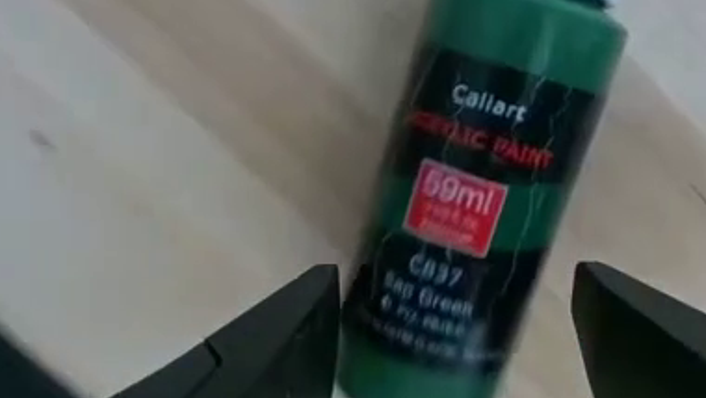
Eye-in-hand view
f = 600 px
Query: How far does the camera sit from the point at x=667, y=138? Tell me briefly.
Result: The point at x=667, y=138 lies at roughly 11.8 cm from the camera.
Query: How far from the camera would you say the point at x=17, y=108 is? Tell me briefly.
Result: Looking through the camera, the point at x=17, y=108 is about 13.8 cm away.
Query: Estimate how far the point at x=667, y=138 lies from the point at x=235, y=257 in the physical scene. Tell me briefly.
Result: Going straight from the point at x=235, y=257 to the point at x=667, y=138 covers 9.6 cm.
Query: What's the camera's distance to the point at x=335, y=331? Tell me briefly.
Result: Relative to the camera, the point at x=335, y=331 sits at a depth of 10.1 cm.
Query: What is the distance between the camera and the point at x=6, y=274? Tell me briefly.
Result: The depth of the point at x=6, y=274 is 14.8 cm.
Query: How far from the camera would you say the point at x=235, y=257 is? Tell me briefly.
Result: From the viewpoint of this photo, the point at x=235, y=257 is 13.9 cm away.
